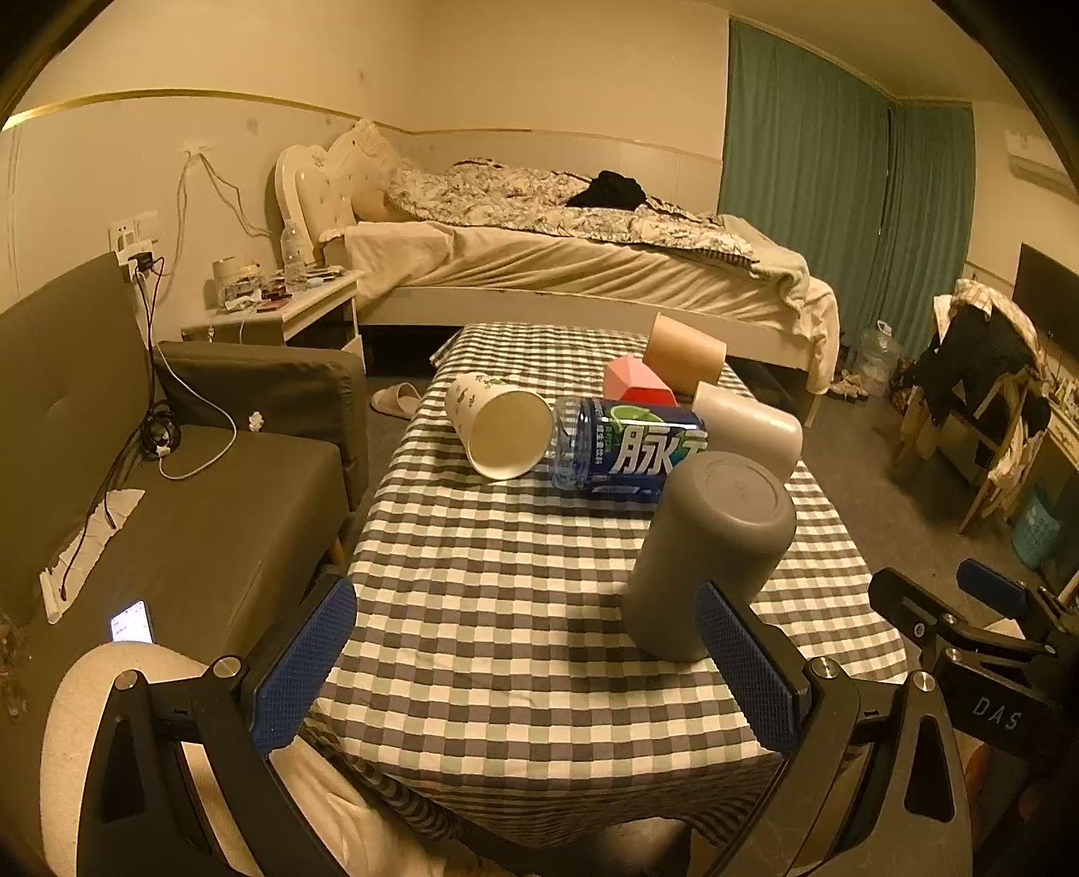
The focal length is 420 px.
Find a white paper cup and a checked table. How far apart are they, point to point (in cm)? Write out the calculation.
White paper cup: at (499, 424), depth ≈ 29.7 cm
Checked table: at (512, 607), depth ≈ 22.6 cm
Gap across the image ≈ 11.0 cm
Depth gap = 29.7 - 22.6 = 7.1 cm
Straight-line distance = sqrt(gap across the image^2 + depth gap^2) = sqrt(11.0^2 + 7.1^2) = 13.1 cm
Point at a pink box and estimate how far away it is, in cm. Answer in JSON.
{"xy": [634, 380], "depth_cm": 33.5}
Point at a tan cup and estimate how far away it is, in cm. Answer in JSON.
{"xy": [685, 355], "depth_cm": 40.8}
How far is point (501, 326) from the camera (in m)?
0.586
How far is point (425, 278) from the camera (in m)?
1.259
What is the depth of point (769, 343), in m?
1.276
